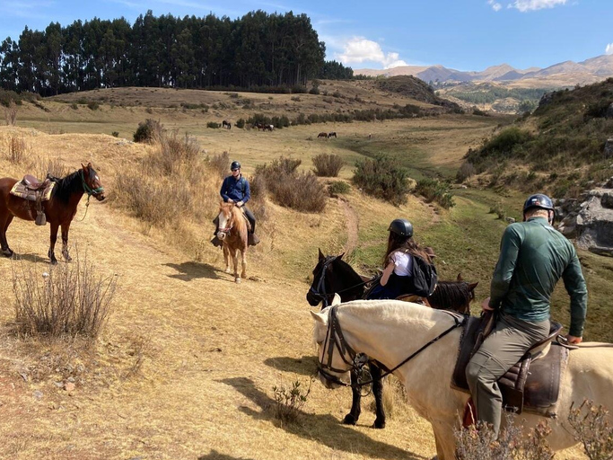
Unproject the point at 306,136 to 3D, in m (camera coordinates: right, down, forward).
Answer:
(0.01, -9.94, 48.25)

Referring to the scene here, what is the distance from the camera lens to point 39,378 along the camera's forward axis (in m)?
4.53

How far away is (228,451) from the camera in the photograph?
4.09 metres

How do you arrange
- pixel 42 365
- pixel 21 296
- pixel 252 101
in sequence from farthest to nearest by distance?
pixel 252 101 > pixel 21 296 > pixel 42 365

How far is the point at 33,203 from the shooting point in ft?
27.2

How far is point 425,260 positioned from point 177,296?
4.71 m

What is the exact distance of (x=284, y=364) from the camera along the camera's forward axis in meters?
6.62

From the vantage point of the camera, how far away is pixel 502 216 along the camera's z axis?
21768 mm

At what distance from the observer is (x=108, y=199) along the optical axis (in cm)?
1394

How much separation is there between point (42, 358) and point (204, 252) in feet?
25.5

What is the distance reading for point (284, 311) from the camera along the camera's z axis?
353 inches

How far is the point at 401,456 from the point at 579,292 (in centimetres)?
266

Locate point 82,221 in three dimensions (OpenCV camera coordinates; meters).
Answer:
(-5.86, -0.22, 11.92)

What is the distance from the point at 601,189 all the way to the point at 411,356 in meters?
21.9

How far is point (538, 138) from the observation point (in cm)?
3544

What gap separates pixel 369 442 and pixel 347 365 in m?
1.41

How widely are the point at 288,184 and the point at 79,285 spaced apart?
13401mm

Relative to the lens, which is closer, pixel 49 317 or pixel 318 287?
pixel 49 317

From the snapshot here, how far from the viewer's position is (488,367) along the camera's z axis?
136 inches

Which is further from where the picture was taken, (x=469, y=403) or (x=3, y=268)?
(x=3, y=268)

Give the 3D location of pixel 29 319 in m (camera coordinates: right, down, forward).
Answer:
(-3.11, 1.00, 5.12)

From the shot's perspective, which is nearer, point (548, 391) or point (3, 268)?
point (548, 391)

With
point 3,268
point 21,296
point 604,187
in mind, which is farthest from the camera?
point 604,187
